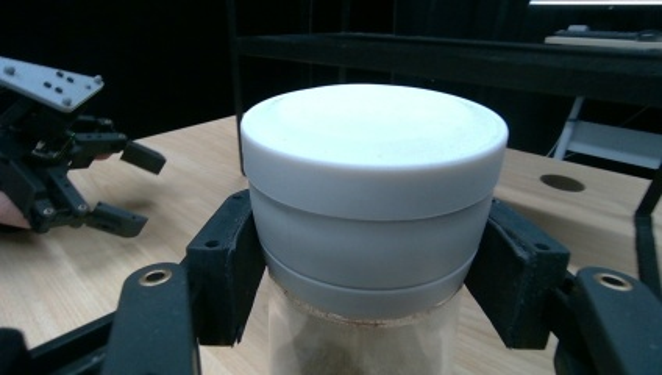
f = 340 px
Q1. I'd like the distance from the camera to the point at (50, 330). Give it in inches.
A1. 8.9

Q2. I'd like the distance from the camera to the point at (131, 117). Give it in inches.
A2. 40.2

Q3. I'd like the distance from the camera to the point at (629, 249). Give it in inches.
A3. 11.8

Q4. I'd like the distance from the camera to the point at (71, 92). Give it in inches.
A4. 9.0

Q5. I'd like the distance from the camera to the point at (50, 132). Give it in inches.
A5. 9.3

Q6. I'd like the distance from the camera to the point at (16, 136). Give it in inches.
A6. 9.3

